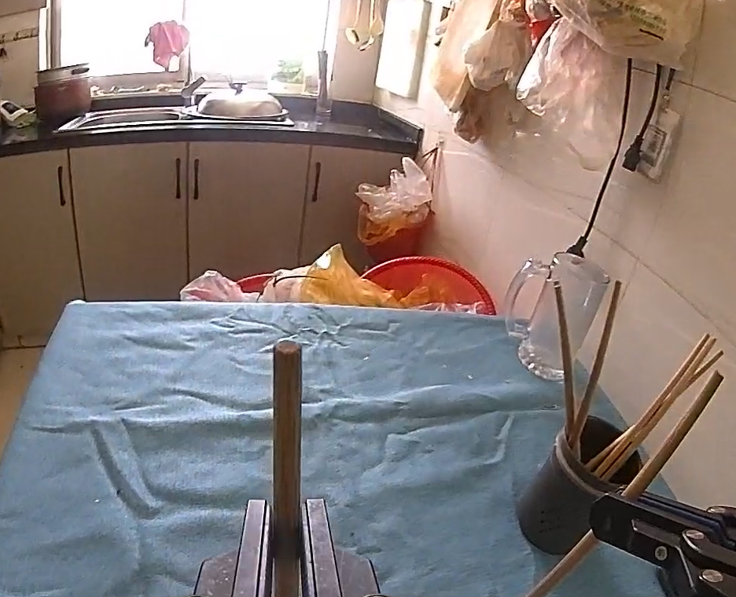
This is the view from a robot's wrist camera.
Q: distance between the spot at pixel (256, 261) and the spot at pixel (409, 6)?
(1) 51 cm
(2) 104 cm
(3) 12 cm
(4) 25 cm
2

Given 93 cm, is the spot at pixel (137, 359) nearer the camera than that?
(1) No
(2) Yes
2

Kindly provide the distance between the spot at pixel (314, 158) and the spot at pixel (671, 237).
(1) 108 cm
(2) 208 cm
1

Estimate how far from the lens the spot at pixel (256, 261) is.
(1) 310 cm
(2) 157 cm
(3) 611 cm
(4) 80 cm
2

